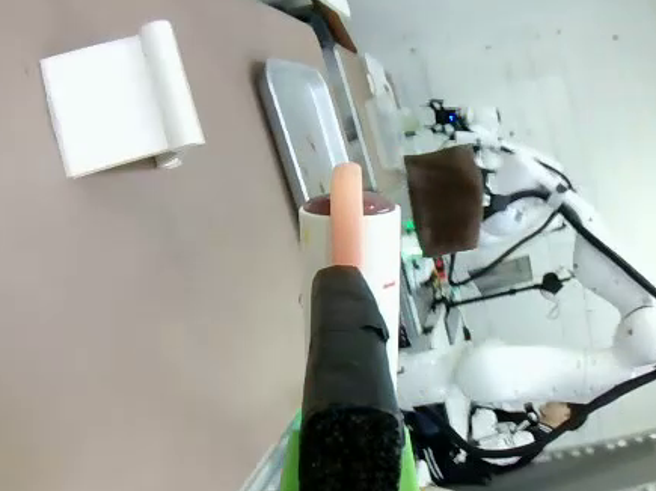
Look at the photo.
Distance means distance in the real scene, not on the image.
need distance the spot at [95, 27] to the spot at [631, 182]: My estimate is 3.80 metres.
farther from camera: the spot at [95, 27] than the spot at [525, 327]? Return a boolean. false
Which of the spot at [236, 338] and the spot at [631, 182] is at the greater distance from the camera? Farther: the spot at [631, 182]
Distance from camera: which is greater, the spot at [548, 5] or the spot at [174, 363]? The spot at [548, 5] lies farther out.
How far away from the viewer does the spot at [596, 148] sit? It's roughly 3.48 metres from the lens.
